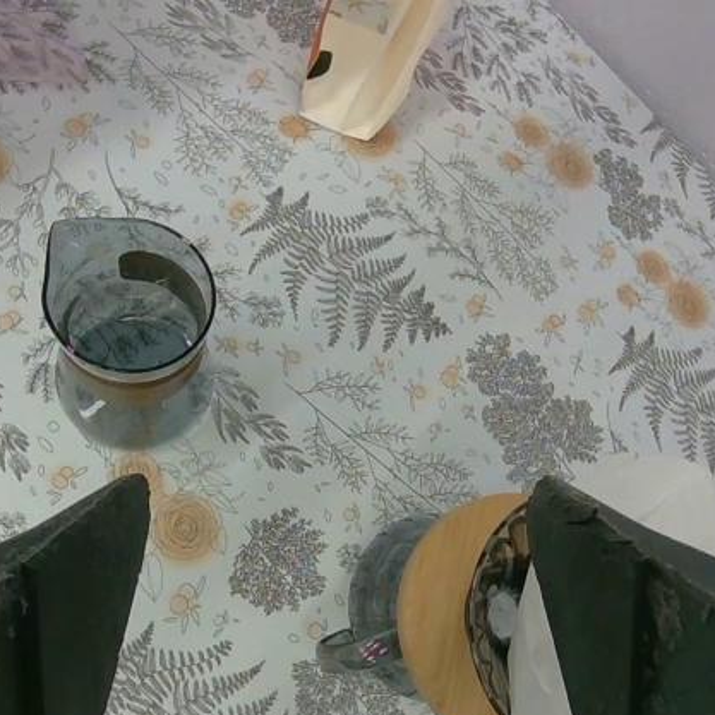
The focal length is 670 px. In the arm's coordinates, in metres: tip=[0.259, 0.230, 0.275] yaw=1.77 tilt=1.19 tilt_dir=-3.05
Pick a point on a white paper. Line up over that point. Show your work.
White paper: pixel (669, 496)
Going straight down, the gripper lands at: (218, 571)
Gap right in the image ≈ 0.158 m
Gap up in the image ≈ 0.018 m
Image right, in the arm's axes = (cos(yaw), sin(yaw)) = (cos(1.77), sin(1.77)) = (-0.198, 0.980)
Image up, in the arm's axes = (-sin(yaw), cos(yaw)) = (-0.980, -0.198)
Move = gap right · image right + gap up · image up = 0.158 · (-0.198, 0.980) + 0.018 · (-0.980, -0.198) = (-0.049, 0.151) m
New position = tip + move = (0.259, 0.230) + (-0.049, 0.151) = (0.210, 0.381) m
Distance to move = √((-0.049)² + 0.151²) = 0.159 m
Lined up before moving (within 0.02 m)? 0.159 ≥ 0.02, so no
